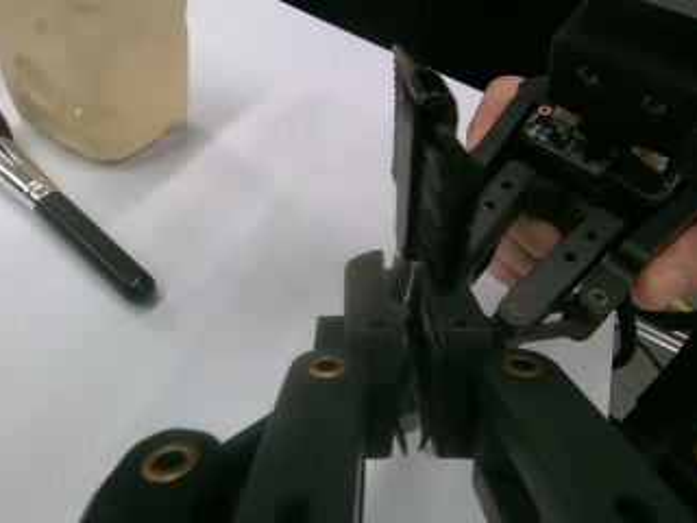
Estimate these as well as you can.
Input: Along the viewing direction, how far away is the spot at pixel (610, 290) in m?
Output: The depth is 0.125 m.
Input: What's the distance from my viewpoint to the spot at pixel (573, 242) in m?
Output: Depth: 0.135 m.
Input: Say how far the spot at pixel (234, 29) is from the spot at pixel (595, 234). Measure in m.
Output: I'd say 0.406 m.
